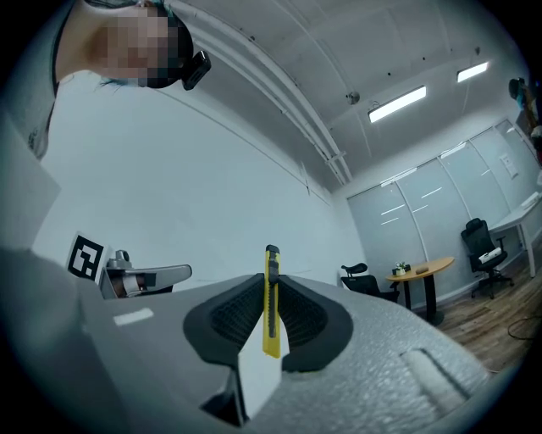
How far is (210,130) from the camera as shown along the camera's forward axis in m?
0.766

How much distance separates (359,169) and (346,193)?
61.7 centimetres

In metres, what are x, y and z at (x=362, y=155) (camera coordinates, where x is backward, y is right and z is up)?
(-2.291, 1.962, 1.286)

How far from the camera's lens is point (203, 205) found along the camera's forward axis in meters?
0.582

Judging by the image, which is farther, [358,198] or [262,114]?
[358,198]

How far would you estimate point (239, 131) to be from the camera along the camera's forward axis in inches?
39.18

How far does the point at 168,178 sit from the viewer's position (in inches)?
19.05

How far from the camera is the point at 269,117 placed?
1.763 m

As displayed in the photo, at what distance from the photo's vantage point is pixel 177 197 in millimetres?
497

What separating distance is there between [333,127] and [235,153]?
7.482 feet

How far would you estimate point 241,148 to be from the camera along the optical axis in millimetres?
955

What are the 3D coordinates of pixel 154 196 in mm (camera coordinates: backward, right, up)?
(-421, -492, 78)

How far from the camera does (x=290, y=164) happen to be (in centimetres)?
159.9

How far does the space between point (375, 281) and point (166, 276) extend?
1.700 m

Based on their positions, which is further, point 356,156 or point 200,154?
point 356,156

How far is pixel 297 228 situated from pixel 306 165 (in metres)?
1.352

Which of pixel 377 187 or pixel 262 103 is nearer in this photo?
pixel 262 103

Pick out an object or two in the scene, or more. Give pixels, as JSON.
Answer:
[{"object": "utility knife", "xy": [271, 313]}]
